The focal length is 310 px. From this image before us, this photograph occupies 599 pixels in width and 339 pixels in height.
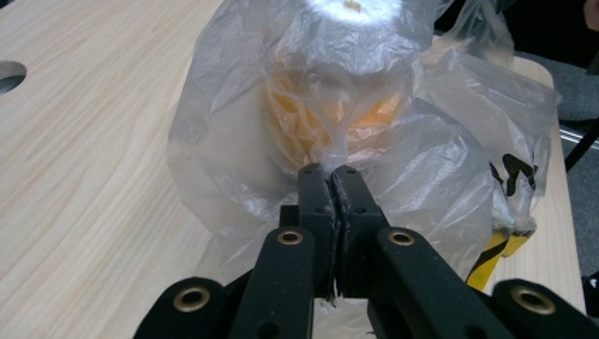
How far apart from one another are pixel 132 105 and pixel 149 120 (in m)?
0.027

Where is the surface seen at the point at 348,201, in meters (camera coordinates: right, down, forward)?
(0.014, 0.009, 0.086)

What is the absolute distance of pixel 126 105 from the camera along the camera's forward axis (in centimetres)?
28.0

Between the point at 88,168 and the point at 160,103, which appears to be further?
the point at 160,103

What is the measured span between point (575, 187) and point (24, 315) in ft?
4.583

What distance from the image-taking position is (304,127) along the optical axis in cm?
12.4

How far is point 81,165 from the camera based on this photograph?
24.3 centimetres

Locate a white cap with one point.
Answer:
(353, 14)

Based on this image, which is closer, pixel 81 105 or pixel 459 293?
pixel 459 293

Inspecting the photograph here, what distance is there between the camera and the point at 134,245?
21.2 centimetres

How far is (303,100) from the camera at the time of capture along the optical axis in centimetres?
11.5

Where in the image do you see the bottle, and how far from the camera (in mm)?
(332, 106), 112 mm

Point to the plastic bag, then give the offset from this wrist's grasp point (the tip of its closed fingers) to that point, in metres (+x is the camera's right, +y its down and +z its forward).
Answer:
[233, 163], offset (-0.045, -0.011, 0.050)

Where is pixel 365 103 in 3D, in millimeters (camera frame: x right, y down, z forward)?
(24, -24, 114)

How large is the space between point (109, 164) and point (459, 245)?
25.3 cm

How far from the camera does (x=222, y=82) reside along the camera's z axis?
147 mm

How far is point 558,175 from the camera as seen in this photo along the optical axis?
26.2 cm

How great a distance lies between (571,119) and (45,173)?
1605 mm

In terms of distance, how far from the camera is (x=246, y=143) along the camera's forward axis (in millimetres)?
154

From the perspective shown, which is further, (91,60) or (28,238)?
(91,60)
